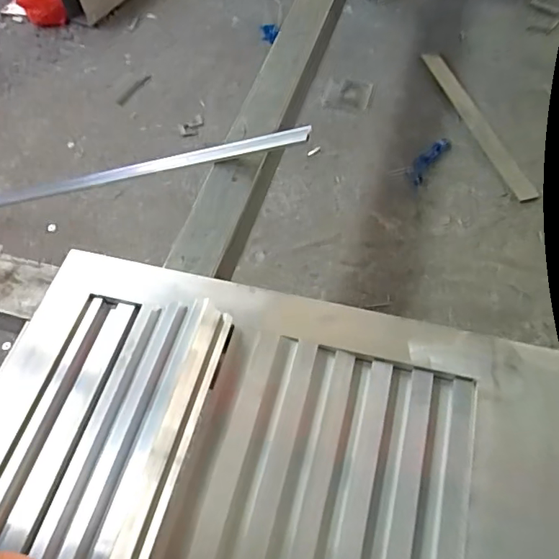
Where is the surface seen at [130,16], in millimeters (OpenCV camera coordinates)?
(-509, -895, 1778)

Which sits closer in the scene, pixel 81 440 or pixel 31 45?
pixel 81 440

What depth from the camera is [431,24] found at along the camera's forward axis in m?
1.765

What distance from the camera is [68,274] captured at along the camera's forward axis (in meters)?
0.597

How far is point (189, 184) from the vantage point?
1.321m

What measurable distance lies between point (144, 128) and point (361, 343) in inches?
42.65

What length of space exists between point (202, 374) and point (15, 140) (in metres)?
1.260

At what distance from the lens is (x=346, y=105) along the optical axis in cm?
149.5

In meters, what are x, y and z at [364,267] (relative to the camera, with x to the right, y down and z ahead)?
(0.183, -0.026, 1.125)

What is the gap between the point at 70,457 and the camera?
1.630 feet

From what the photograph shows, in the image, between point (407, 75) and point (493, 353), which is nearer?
point (493, 353)

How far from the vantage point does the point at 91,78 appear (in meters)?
1.584

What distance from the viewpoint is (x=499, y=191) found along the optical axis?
129.7cm

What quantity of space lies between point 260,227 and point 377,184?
0.322 meters

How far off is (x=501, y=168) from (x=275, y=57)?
0.650 metres

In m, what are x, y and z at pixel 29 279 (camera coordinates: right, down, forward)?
(-0.319, 0.000, 0.667)

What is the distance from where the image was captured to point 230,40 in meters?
1.675

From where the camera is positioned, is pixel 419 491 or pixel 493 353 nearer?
pixel 419 491

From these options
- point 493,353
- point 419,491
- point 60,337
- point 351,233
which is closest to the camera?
point 419,491

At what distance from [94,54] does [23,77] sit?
0.759 feet

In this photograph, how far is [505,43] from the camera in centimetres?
163.4

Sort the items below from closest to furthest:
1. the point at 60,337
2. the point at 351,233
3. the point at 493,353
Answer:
the point at 493,353, the point at 60,337, the point at 351,233

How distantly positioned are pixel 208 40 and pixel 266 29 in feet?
0.618
